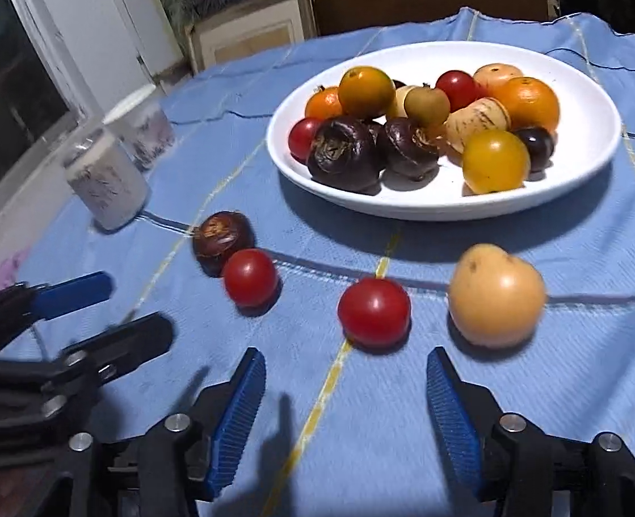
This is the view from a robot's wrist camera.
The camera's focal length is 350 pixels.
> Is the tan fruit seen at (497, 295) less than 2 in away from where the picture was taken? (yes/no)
no
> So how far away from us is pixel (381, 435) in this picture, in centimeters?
12.7 cm
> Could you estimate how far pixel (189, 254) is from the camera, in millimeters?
242 mm
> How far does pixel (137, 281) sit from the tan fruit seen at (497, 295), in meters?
0.246 m
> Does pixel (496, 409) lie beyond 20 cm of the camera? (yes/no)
no
